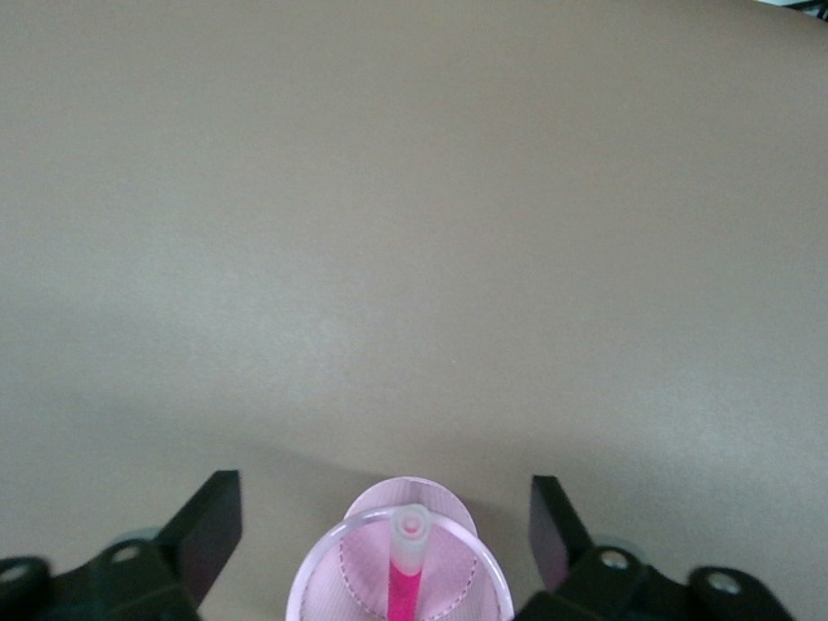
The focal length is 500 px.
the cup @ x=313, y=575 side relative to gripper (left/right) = Left
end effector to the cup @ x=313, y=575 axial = 4 cm
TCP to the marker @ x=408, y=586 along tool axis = 5 cm
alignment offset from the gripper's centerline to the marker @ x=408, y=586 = 1 cm right and 6 cm down
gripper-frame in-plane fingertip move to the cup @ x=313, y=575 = 3 cm left and 5 cm down
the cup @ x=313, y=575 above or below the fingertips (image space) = Below
